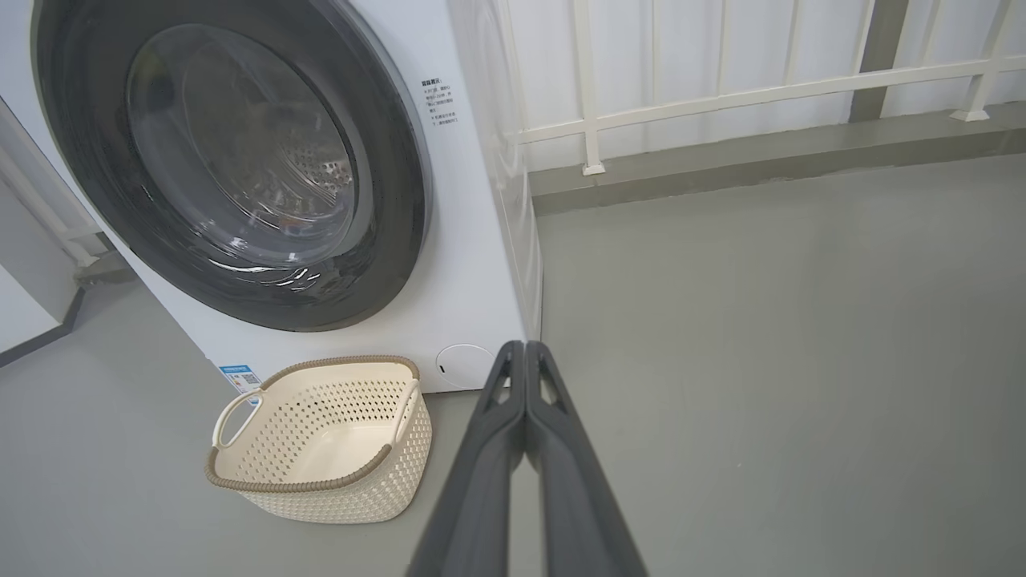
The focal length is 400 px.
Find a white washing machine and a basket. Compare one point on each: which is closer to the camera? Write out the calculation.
White washing machine: pixel (276, 135), depth ≈ 46.6 cm
Basket: pixel (322, 459), depth ≈ 63.8 cm
Comparison: 46.6 < 63.8
Closer: white washing machine
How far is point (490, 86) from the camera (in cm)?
51.4
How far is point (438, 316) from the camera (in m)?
0.57
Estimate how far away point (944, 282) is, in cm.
65.3
